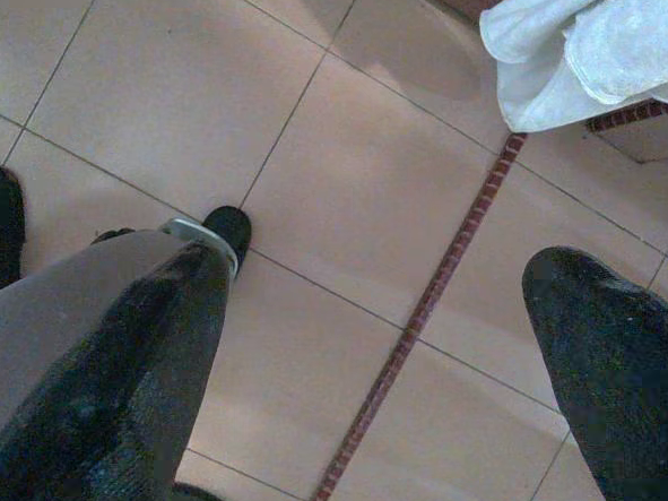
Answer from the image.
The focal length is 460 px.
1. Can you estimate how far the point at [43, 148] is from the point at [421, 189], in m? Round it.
0.51 metres
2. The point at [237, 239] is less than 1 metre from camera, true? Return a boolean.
true
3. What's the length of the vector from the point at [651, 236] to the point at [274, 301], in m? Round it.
0.60 metres
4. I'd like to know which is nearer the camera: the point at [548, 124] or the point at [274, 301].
the point at [548, 124]
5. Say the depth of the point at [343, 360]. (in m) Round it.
0.67 metres
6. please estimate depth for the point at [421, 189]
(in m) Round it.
0.65 metres
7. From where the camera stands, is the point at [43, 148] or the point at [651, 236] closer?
the point at [43, 148]
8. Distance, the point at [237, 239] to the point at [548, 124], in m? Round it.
0.40 metres
